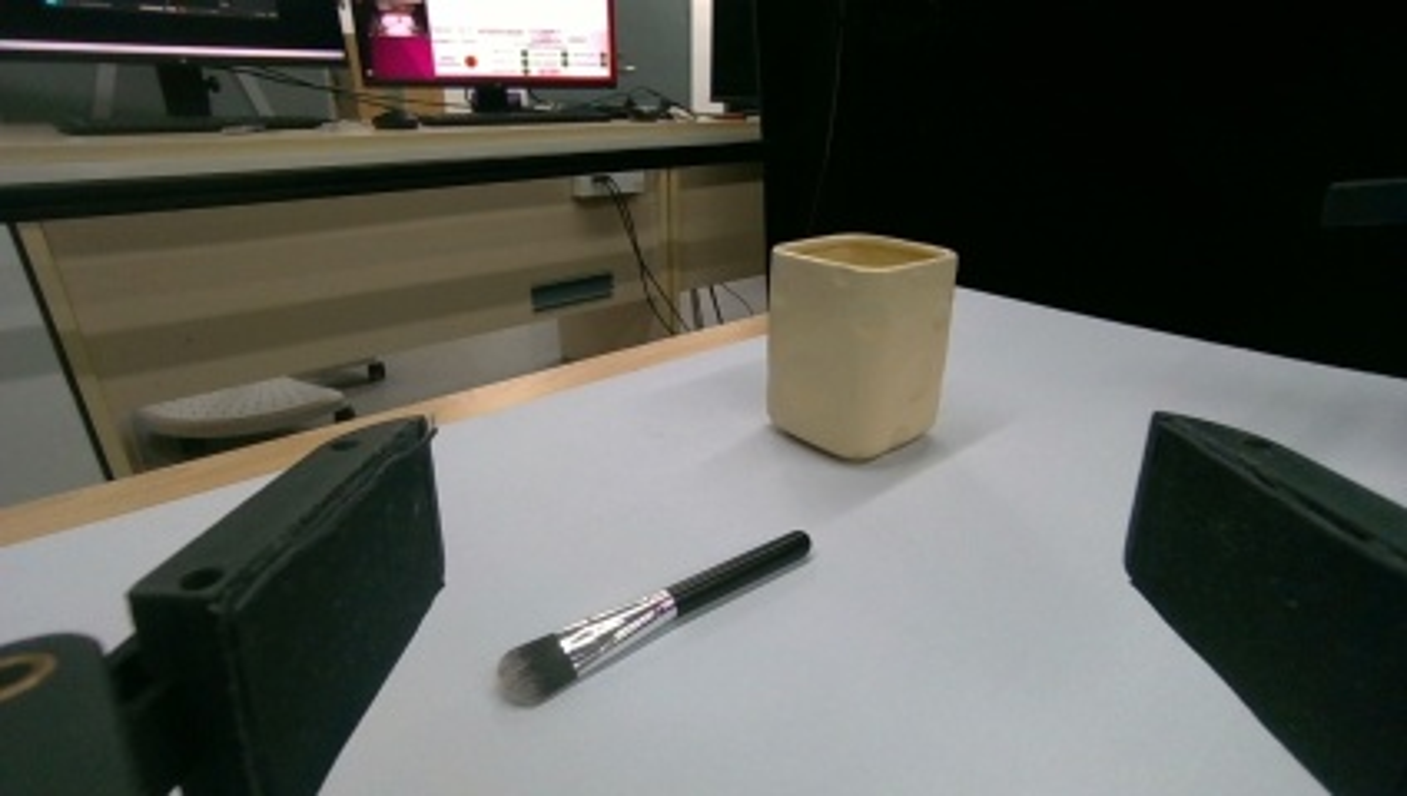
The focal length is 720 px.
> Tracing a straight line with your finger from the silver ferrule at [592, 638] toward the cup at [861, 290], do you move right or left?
Right
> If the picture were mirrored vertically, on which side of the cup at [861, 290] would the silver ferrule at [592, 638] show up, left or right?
Left
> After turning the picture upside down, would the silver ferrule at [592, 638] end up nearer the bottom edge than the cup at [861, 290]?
No
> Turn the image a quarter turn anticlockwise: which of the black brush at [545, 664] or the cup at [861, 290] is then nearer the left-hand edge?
The cup
